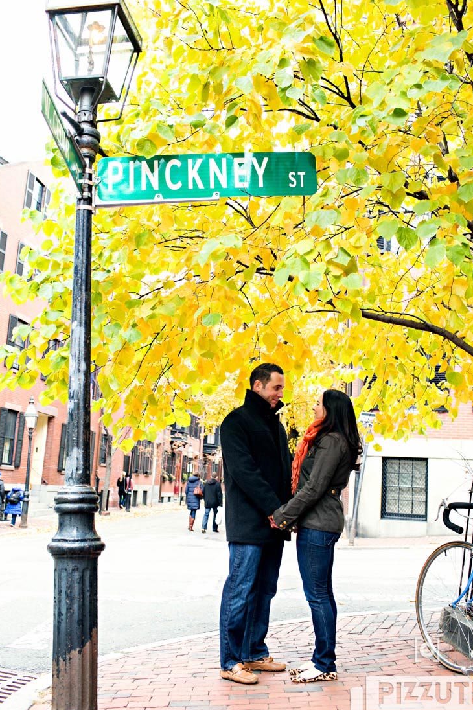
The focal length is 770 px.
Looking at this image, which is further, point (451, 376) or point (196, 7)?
point (451, 376)

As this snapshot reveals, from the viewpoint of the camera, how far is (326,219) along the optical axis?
12.6 ft

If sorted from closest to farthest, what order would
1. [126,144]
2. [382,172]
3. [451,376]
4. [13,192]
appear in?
[382,172] → [126,144] → [451,376] → [13,192]

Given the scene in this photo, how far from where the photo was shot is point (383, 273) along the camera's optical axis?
7919 mm

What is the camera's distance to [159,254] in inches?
236

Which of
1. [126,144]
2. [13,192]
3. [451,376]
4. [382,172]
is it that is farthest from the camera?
[13,192]

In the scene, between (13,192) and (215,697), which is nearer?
(215,697)

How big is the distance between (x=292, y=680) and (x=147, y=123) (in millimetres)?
3711

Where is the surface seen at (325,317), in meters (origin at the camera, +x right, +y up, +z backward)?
(1.00, 0.43, -8.71)

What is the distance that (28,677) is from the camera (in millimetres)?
5825

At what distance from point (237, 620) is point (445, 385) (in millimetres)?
4908

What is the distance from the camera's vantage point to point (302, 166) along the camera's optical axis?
437 centimetres

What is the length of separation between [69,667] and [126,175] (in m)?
2.56

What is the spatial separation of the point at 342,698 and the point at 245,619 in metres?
0.81

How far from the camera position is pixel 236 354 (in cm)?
611

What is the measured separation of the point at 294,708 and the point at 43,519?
80.2 feet

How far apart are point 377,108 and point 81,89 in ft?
5.16

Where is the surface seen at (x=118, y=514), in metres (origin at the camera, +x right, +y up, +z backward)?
(-5.27, -7.16, -34.64)

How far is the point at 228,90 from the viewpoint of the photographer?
4549 mm

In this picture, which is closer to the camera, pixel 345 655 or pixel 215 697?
pixel 215 697

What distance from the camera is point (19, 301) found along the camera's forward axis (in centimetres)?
606

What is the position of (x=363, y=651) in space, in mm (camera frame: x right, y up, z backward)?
(1018, -2369, -6170)

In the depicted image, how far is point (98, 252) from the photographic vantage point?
5.67m
